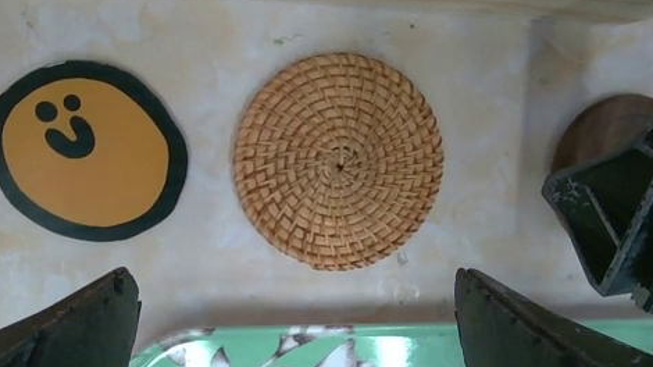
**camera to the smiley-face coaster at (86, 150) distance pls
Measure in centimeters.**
25.2 centimeters

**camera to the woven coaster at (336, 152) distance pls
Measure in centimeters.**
27.1 centimeters

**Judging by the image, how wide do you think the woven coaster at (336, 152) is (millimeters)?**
107 millimeters

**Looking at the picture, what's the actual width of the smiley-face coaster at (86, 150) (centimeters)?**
8.3 centimeters

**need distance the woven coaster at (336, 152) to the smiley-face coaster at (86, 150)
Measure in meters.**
0.119 meters

